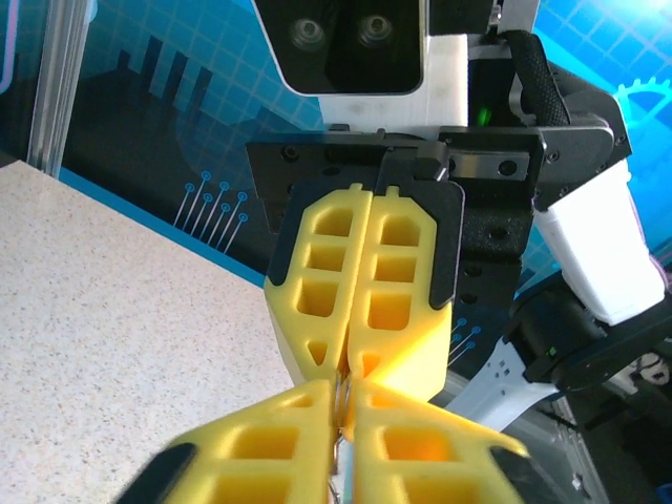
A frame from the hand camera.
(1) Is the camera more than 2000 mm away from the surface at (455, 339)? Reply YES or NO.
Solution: NO.
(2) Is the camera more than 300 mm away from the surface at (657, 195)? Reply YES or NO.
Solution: YES.
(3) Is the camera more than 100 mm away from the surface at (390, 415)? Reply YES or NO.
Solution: NO.
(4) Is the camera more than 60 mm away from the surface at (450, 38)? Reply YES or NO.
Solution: YES.
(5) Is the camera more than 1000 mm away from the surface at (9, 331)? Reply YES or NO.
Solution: NO.
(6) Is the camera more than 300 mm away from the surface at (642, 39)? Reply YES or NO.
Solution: YES.
